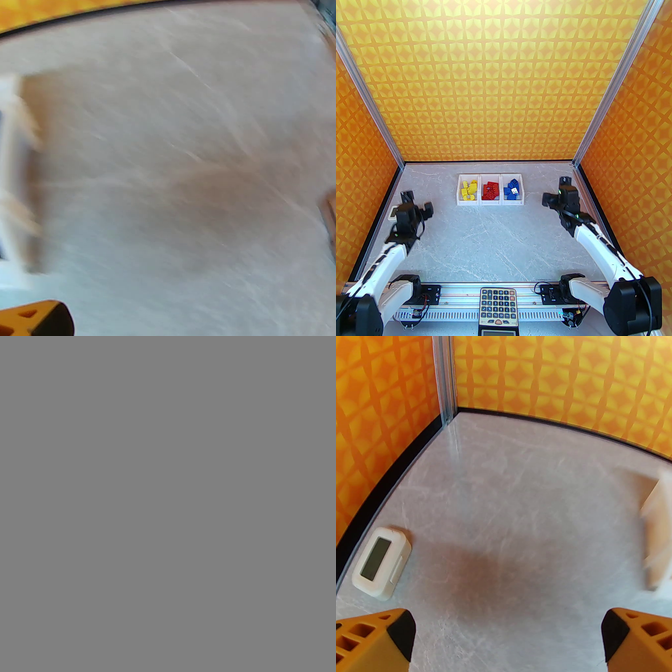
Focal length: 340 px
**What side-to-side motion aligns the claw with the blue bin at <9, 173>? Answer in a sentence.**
The side-to-side move that centers the gripper on the blue bin at <9, 173> is 15.4 cm left.

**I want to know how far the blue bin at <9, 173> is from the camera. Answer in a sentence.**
The depth of the blue bin at <9, 173> is 22.8 cm.

